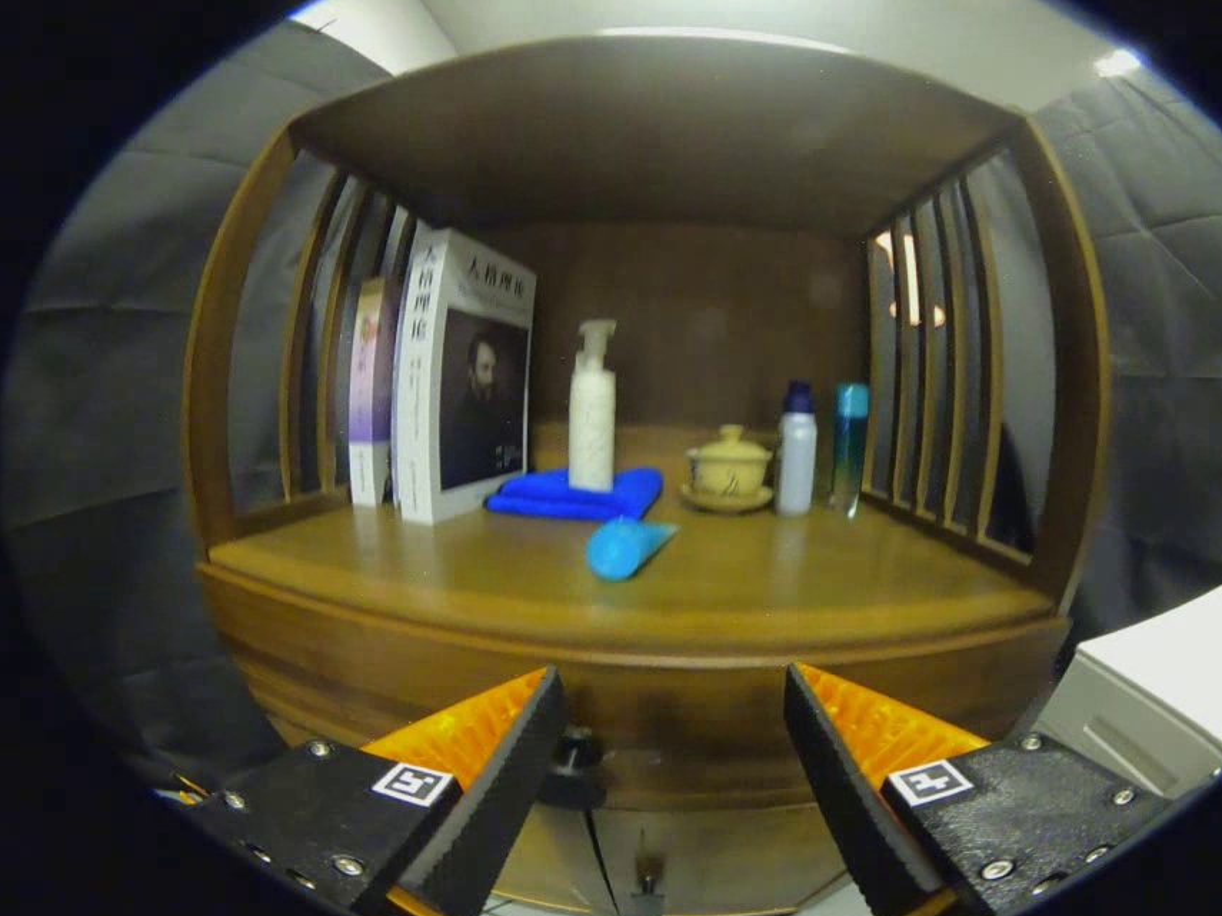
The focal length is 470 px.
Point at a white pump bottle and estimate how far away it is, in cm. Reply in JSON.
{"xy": [593, 407], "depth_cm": 41.8}
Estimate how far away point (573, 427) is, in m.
0.424
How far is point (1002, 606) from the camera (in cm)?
20.2
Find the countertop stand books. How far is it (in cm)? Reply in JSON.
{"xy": [453, 379], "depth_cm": 34.0}
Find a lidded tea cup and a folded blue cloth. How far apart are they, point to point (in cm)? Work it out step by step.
Lidded tea cup: pixel (729, 469), depth ≈ 40.3 cm
Folded blue cloth: pixel (575, 495), depth ≈ 38.5 cm
Difference across the image ≈ 13.3 cm
Depth difference = 40.3 − 38.5 = 1.8 cm
Straight-line distance = √(difference across the image² + depth difference²) = √(13.3² + 1.8²) = 13.4 cm
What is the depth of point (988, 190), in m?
0.237
